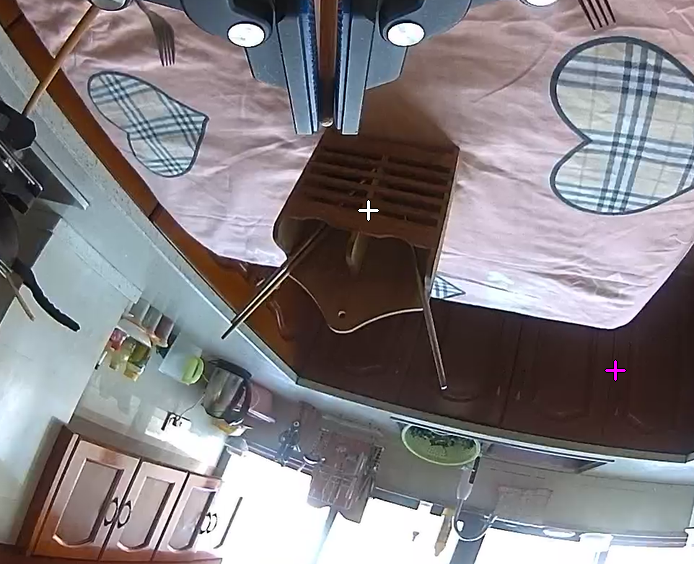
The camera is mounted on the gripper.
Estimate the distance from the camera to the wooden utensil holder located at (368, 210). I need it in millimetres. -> Approx. 427 mm.
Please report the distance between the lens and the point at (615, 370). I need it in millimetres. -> Approx. 1372 mm.
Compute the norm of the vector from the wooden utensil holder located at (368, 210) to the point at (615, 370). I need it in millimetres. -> Approx. 1371 mm.
